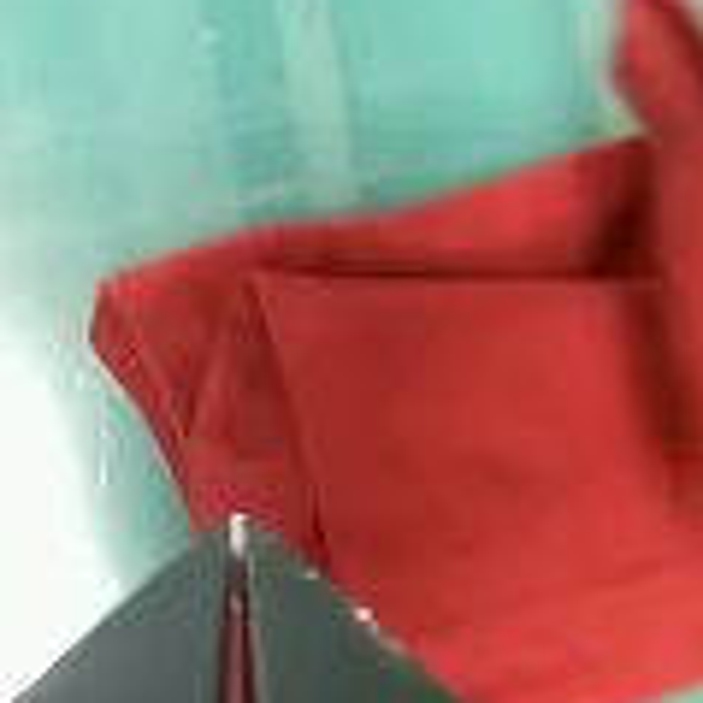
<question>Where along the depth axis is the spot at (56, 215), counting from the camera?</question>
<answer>41.2 cm.</answer>
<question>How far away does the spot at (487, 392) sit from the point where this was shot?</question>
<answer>39.2 cm.</answer>
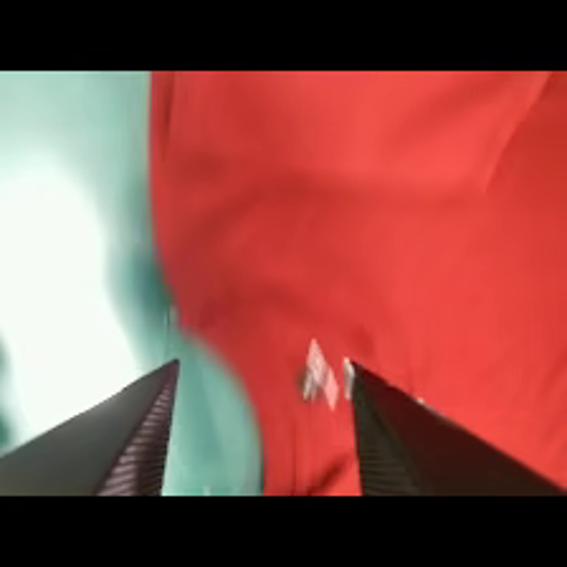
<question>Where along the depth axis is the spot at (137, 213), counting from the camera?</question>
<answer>29.7 cm.</answer>
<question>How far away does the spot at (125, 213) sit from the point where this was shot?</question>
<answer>29.6 cm.</answer>
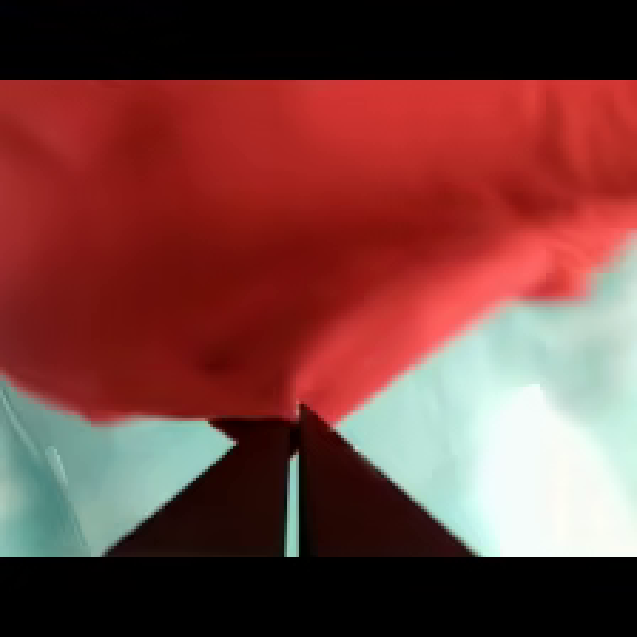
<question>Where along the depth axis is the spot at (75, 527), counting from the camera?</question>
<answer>32.9 cm.</answer>
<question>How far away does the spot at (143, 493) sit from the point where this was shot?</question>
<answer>33.8 cm.</answer>
